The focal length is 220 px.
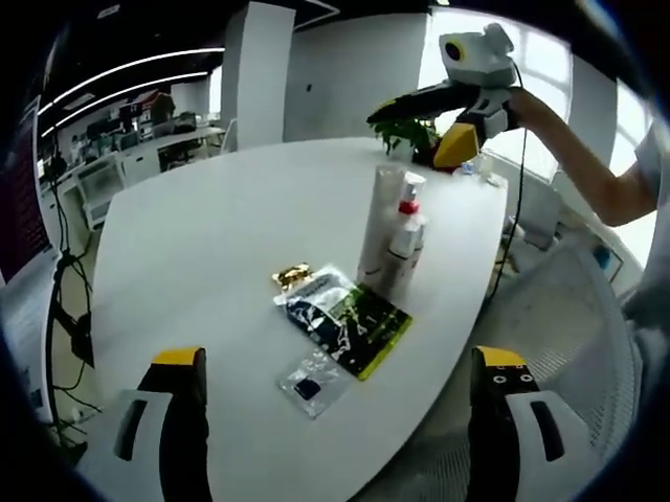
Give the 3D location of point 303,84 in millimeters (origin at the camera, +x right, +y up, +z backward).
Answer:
(-590, 2670, -2785)

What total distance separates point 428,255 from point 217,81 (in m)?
6.33

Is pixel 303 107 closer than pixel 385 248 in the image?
No

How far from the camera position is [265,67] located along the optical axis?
1.98m

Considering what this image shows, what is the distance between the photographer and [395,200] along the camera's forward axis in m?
0.26

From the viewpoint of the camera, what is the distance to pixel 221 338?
0.23 metres

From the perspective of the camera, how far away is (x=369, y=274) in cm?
31.2

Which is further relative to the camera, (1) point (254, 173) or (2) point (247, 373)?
(1) point (254, 173)

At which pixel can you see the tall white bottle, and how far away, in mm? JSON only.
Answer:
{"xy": [379, 225], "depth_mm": 266}

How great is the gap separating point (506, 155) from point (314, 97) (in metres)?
2.77

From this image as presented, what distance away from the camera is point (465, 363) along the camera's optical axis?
247 mm

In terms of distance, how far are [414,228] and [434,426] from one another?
240 millimetres

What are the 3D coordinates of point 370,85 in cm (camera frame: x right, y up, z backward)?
(38.9, 213.7, -226.1)

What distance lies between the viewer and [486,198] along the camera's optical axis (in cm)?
82.9

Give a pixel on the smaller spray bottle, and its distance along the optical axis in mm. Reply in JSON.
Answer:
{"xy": [405, 233], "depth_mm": 259}

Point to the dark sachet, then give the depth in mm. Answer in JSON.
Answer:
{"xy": [349, 319], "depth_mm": 282}

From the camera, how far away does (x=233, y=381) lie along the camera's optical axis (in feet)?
0.64

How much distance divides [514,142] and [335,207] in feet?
7.62

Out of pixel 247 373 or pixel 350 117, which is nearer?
pixel 247 373

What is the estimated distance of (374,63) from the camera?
2.06 meters
